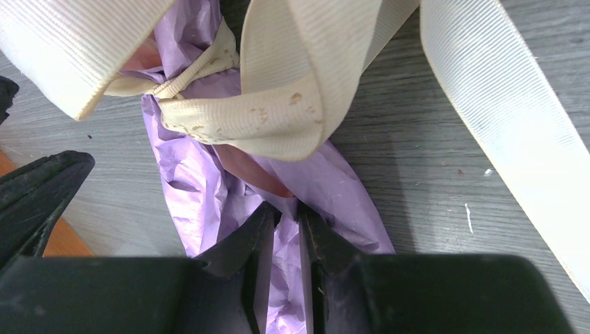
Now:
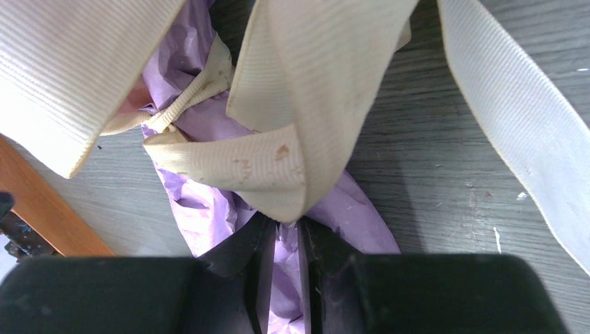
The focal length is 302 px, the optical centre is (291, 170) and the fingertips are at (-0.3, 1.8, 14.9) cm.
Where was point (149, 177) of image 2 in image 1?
[140, 166]
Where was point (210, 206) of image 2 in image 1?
[202, 189]
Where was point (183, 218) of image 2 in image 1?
[174, 203]
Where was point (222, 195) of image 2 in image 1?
[221, 173]
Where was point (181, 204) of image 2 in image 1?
[174, 186]
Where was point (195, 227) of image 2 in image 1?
[185, 213]
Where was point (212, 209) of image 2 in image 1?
[204, 192]
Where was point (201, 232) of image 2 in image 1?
[191, 218]
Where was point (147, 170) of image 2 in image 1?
[138, 160]
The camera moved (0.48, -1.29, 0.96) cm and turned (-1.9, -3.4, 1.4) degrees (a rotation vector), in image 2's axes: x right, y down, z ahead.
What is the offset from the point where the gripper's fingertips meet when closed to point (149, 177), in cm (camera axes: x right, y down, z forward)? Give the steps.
Same point in image 1: (140, 166)
Lens distortion: small
Corrected for the turn = (140, 166) rotated by (1.9, 3.4, -1.4) degrees = (162, 160)
Parallax in y = 160 - 177 = -17 px
Pixels from centre = 160 - 170 = -10 px
Depth = (focal length × move down - pixels from centre × move ahead) / parallax = (302 × (-1.29) - (-10) × 0.96) / (-17) = (-389.58 - (-9.6)) / (-17) = -379.98 / (-17) = 22.4 cm
Right of the camera = (x - centre x) × depth / focal length = (149 - 291) × 22.4 / 302 = -10.5 cm
Down from the camera = (y - centre y) × depth / focal length = (177 - 170) × 22.4 / 302 = 0.5 cm
From the fingertips = (right, down, depth) - fingertips = (-10.5, 0.5, 22.4) - (-0.3, 1.8, 14.9) = (-10.2, -1.3, 7.5) cm
If I closed now, would that point be between the fingertips? no
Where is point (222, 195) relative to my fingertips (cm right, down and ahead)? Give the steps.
Same point in image 1: (221, 173)
Lens distortion: small
Corrected for the turn = (221, 173) rotated by (1.9, 3.4, -1.4) degrees = (240, 164)
Parallax in y = 164 - 195 = -31 px
Pixels from centre = 164 - 170 = -6 px
Depth = (focal length × move down - pixels from centre × move ahead) / parallax = (302 × (-1.29) - (-6) × 0.96) / (-31) = (-389.58 - (-5.76)) / (-31) = -383.82 / (-31) = 12.4 cm
Right of the camera = (x - centre x) × depth / focal length = (222 - 291) × 12.4 / 302 = -2.8 cm
Down from the camera = (y - centre y) × depth / focal length = (195 - 170) × 12.4 / 302 = 1.0 cm
From the fingertips = (right, down, depth) - fingertips = (-2.8, 1.0, 12.4) - (-0.3, 1.8, 14.9) = (-2.5, -0.8, -2.5) cm
If I closed now, would that point be between the fingertips? no
